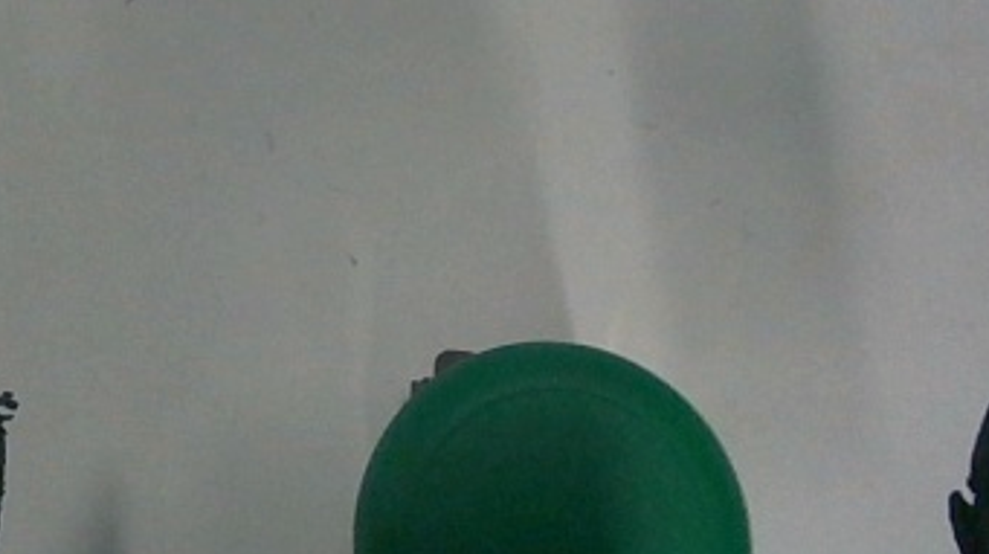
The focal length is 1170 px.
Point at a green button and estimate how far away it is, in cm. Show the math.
Position in the image: (549, 520)
Edge pixels: (355, 549), (749, 549)
Size in pixels = 749 − 355 = 394 px
Physical size ≈ 3.7 cm
Distance from the camera = focal length × physical size ÷ size in pixels = 1170 × 3.7 ÷ 394 = 11.0 cm
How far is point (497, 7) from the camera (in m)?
0.206
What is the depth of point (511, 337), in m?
0.190
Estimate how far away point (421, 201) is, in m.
0.196
